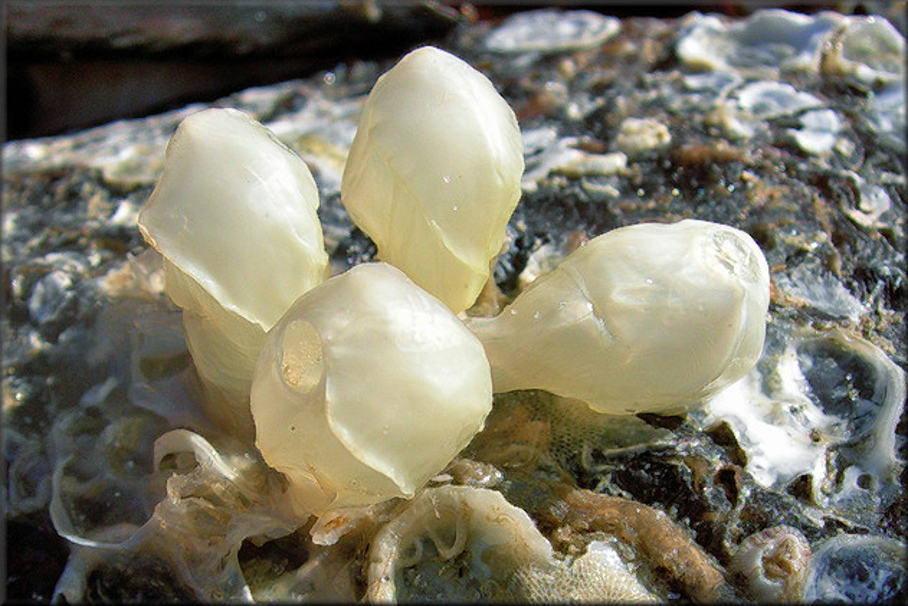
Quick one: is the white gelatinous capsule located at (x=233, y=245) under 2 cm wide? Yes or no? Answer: Yes.
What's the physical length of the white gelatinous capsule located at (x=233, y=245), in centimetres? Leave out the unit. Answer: 1.4
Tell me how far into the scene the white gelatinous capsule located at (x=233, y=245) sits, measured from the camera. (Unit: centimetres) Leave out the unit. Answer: 6.1
